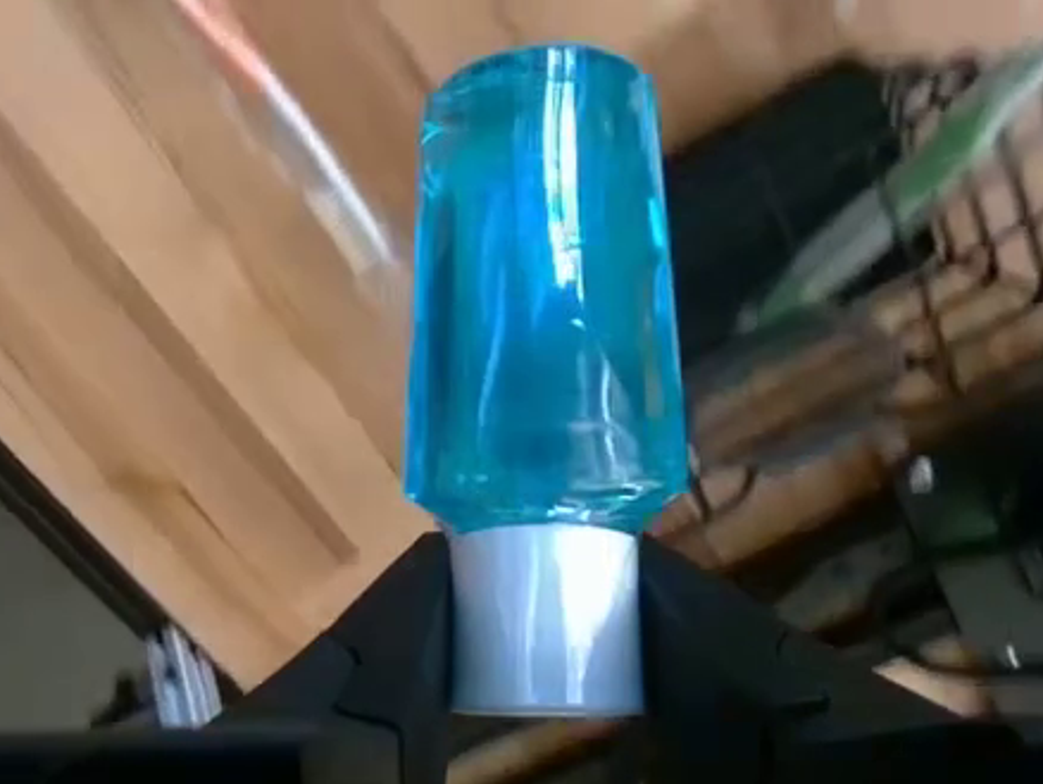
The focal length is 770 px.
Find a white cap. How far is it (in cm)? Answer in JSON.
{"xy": [544, 577], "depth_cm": 8.5}
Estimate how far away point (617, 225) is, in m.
0.10
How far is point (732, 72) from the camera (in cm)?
25.8
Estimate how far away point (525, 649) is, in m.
0.08
